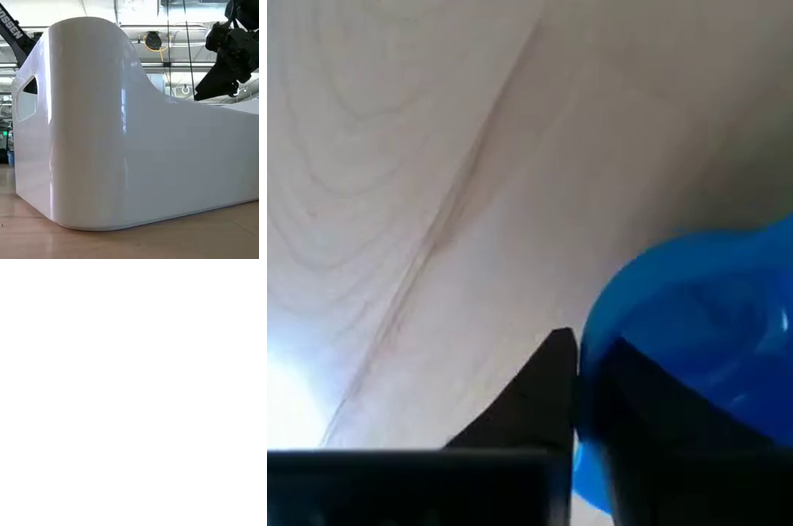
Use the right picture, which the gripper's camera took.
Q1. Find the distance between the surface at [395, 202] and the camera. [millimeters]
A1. Looks like 112 millimeters.

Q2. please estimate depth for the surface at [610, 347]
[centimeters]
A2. 9.0 centimeters, roughly.

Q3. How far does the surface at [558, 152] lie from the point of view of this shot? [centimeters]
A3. The surface at [558, 152] sits about 10.3 centimeters away.

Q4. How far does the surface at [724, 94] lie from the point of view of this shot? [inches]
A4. 3.7 inches or so.

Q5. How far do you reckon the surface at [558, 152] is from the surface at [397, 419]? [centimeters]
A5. Just about 9.0 centimeters.

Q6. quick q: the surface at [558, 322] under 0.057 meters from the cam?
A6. Nope.

